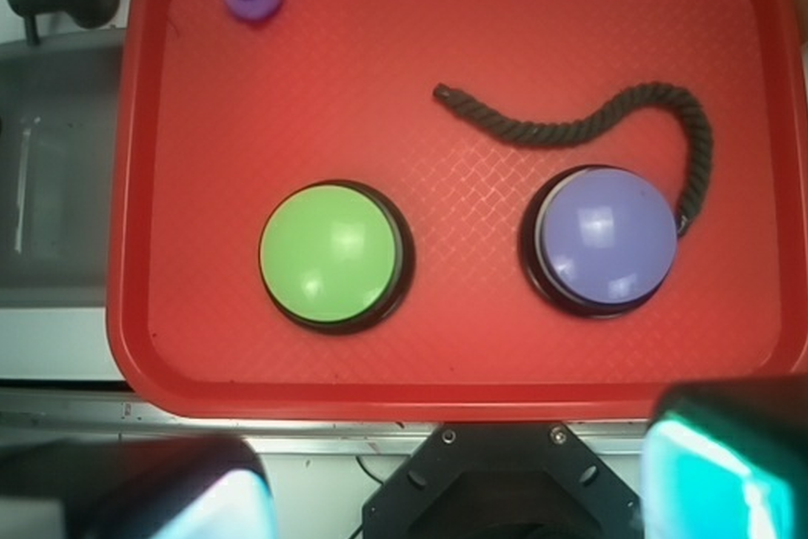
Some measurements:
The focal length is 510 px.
If something were placed exactly halfway between the green button at x=331, y=254 and the purple button at x=605, y=237, would it appear to the right of the green button at x=331, y=254? yes
To tow the purple button at x=605, y=237 over to the green button at x=331, y=254, which way should the robot drag it, right or left? left
